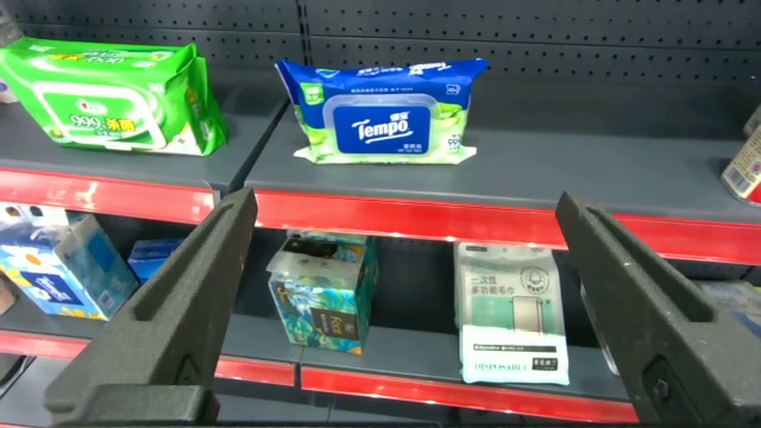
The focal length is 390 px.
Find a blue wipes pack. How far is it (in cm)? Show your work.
Pixel: (382, 114)
Edges: (295, 112), (468, 111)
Size in the image = √((468 - 295)² + (112 - 111)²) = 173 px
Real size ≈ 17.7 cm
Depth = focal length × real size / size in the image = 390 × 17.7 / 173 = 39.9 cm
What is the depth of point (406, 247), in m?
0.882
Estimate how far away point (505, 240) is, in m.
0.394
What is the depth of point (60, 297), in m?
0.854
